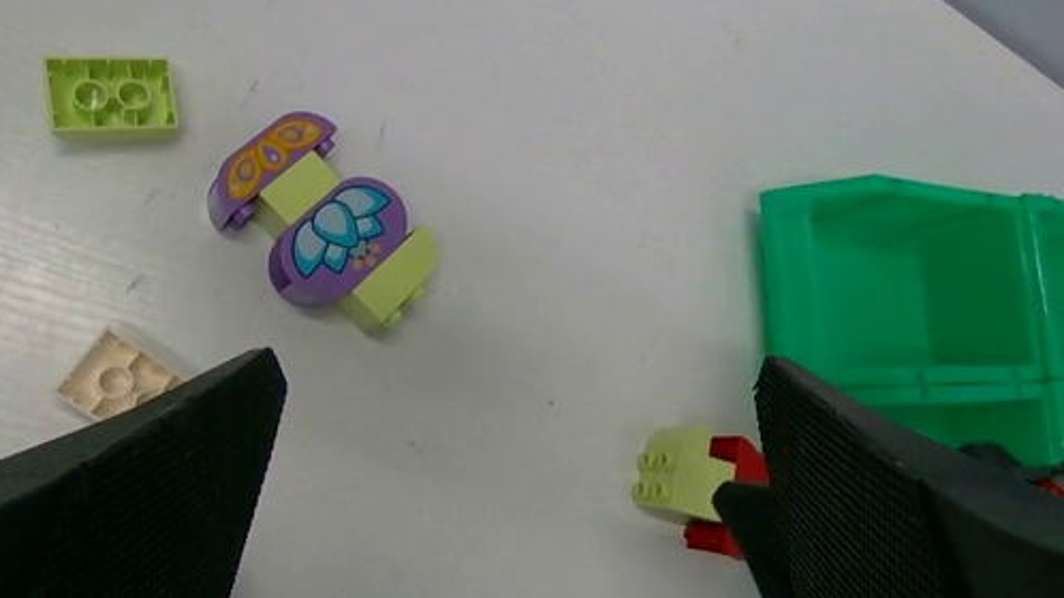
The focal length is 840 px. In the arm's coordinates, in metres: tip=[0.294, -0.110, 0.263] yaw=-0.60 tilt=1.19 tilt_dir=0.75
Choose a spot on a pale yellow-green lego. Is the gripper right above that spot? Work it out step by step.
Pale yellow-green lego: at (676, 479)
Going straight down, the gripper lands at: (254, 435)
Error right in the picture ≈ 0.207 m
Error up in the picture ≈ -0.015 m
Picture right, in the arm's axes = (cos(yaw), sin(yaw)) = (cos(-0.60), sin(-0.60)) = (0.825, -0.565)
Picture up, in the arm's axes = (-sin(yaw), cos(yaw)) = (0.565, 0.825)
Move = error right × picture right + error up × picture up = 0.207 × (0.825, -0.565) + (-0.015) × (0.565, 0.825) = (0.162, -0.129) m
Target = tip + move = (0.294, -0.110) + (0.162, -0.129) = (0.456, -0.239) m
Distance to move = √(0.162² + (-0.129)²) = 0.207 m
Lined up (within 0.02 m)? 0.207 ≥ 0.02, so no
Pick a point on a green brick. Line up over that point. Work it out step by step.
Green brick: at (103, 99)
Going straight down, the gripper lands at: (254, 435)
Error right in the picture ≈ -0.078 m
Error up in the picture ≈ 0.132 m
Picture right, in the arm's axes = (cos(yaw), sin(yaw)) = (cos(-0.60), sin(-0.60)) = (0.825, -0.565)
Picture up, in the arm's axes = (-sin(yaw), cos(yaw)) = (0.565, 0.825)
Move = error right × picture right + error up × picture up = -0.078 × (0.825, -0.565) + 0.132 × (0.565, 0.825) = (0.010, 0.153) m
Target = tip + move = (0.294, -0.110) + (0.010, 0.153) = (0.304, 0.043) m
Distance to move = √(0.010² + 0.153²) = 0.153 m
Lined up before the move (within 0.02 m)? 0.153 ≥ 0.02, so no
